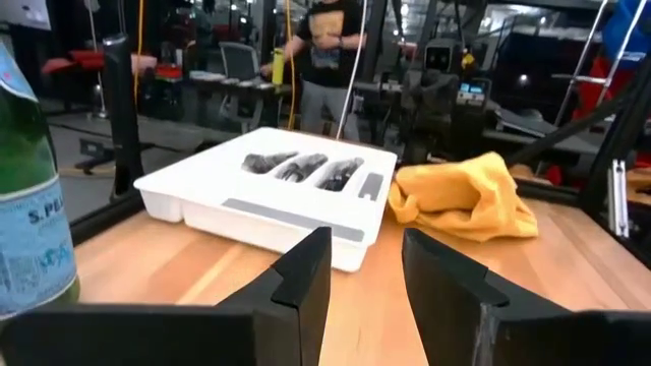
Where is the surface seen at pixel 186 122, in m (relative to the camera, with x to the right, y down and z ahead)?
(-1.637, -0.740, 3.797)

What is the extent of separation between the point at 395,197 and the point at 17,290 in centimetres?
40.3

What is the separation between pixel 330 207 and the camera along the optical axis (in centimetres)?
47.1

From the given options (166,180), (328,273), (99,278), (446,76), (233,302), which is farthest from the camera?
(446,76)

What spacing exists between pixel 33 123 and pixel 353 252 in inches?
11.14

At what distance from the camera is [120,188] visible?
2.198 meters

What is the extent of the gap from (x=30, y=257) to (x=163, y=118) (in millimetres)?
4127

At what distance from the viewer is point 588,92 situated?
202.1 cm

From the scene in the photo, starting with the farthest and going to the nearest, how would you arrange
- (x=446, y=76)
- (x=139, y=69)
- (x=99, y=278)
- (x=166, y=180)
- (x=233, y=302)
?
1. (x=139, y=69)
2. (x=446, y=76)
3. (x=166, y=180)
4. (x=99, y=278)
5. (x=233, y=302)

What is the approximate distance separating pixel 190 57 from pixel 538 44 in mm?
2720

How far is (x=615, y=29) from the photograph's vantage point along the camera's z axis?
6.134 feet

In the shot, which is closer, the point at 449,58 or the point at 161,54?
the point at 449,58

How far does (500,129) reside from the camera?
3.434 ft

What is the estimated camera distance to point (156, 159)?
293.8cm

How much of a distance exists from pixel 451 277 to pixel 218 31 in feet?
12.989

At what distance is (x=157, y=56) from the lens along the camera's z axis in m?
2.455

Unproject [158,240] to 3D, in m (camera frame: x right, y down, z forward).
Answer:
(-0.199, 0.063, 0.383)

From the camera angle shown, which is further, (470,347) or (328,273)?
(328,273)

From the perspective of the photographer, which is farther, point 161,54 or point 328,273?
point 161,54

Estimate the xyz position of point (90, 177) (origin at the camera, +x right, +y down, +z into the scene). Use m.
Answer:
(-1.776, -0.068, 2.434)

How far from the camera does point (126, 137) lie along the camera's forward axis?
81.45 inches

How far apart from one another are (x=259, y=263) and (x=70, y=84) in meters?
4.479

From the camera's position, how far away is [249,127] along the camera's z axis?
333.8 cm
